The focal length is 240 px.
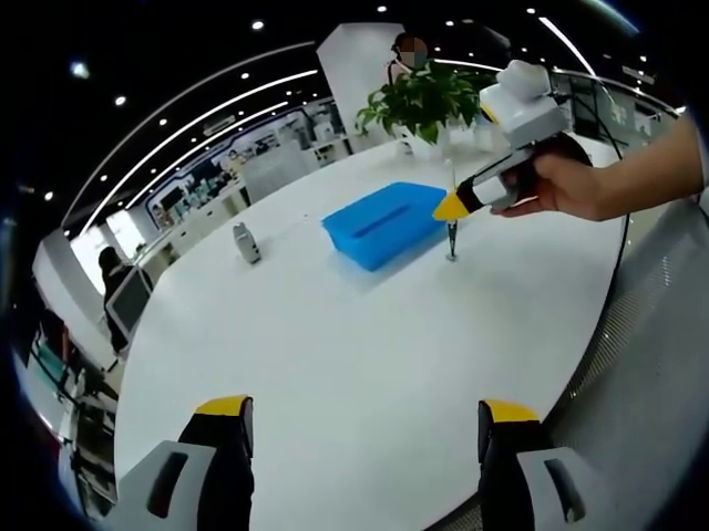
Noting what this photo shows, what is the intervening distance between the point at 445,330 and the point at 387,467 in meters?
0.135

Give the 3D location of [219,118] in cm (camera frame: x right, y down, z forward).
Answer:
(-307.3, -349.0, 316.8)

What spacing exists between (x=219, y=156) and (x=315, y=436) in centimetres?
543.0

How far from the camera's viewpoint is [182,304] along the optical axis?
445mm

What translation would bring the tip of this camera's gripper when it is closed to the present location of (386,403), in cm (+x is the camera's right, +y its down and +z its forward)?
(1.1, 3.9, 6.4)

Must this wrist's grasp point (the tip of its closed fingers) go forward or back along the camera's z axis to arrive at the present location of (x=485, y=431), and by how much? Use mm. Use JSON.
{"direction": "back", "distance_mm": 38}

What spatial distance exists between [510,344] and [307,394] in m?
0.195

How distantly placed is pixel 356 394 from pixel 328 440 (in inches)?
1.95

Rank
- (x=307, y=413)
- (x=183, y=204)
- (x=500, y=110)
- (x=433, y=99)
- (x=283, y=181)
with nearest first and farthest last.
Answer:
1. (x=500, y=110)
2. (x=307, y=413)
3. (x=433, y=99)
4. (x=283, y=181)
5. (x=183, y=204)

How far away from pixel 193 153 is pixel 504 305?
566.6 cm

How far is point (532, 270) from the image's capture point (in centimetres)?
22.8

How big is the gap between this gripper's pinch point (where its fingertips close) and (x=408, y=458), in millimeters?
78

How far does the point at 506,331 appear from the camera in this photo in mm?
189

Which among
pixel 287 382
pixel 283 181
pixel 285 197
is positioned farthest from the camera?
pixel 283 181

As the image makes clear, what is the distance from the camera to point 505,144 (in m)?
0.468

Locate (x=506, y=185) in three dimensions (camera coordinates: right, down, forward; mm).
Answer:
(124, -91, 169)

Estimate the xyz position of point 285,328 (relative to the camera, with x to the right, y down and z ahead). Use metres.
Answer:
(-0.105, 0.052, 0.281)

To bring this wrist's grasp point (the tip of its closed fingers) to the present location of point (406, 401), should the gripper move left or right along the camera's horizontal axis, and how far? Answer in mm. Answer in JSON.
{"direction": "right", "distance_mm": 28}

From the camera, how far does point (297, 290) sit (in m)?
0.332

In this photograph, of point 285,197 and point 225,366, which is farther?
point 285,197

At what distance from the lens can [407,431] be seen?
0.155 meters

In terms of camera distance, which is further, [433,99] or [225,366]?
[433,99]

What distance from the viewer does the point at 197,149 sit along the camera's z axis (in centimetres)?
330.1

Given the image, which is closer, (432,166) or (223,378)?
(223,378)

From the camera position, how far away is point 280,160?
1.415m

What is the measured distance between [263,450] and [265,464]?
0.014m

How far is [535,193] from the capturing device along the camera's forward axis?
185mm
